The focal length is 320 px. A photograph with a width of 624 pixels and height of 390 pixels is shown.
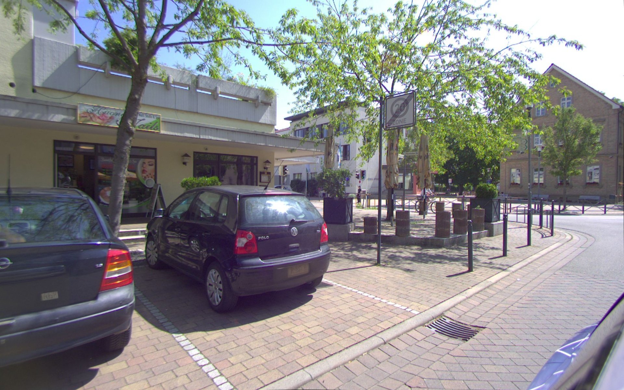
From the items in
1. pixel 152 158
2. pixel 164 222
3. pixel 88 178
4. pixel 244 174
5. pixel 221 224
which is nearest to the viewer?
pixel 221 224

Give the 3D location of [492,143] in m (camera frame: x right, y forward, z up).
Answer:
(5.50, 9.60, 1.37)

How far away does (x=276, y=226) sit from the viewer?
12.6ft

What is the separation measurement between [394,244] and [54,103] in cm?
1062

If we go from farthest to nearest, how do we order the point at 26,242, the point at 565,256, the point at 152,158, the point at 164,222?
the point at 152,158 → the point at 565,256 → the point at 164,222 → the point at 26,242

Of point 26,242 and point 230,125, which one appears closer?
point 26,242

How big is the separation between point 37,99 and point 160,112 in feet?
13.5

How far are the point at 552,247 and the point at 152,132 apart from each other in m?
11.1

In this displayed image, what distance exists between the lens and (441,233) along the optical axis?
26.0 feet

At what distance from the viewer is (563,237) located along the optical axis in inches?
359

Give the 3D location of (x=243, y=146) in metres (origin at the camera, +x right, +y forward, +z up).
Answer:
(-2.65, 13.28, 1.76)

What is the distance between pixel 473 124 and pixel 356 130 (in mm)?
5071

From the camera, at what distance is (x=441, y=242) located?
7732mm

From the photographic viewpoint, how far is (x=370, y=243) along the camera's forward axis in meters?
8.21

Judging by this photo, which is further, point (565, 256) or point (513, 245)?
point (513, 245)

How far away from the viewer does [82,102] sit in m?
10.2

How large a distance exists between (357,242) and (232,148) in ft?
24.7

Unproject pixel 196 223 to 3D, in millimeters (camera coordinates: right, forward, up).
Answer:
(-1507, 4355, -413)

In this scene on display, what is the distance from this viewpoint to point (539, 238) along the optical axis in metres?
9.07

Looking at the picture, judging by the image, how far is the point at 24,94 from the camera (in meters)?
9.26

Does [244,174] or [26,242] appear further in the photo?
[244,174]

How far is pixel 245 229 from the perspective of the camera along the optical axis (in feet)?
12.1

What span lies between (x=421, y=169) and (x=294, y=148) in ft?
16.8
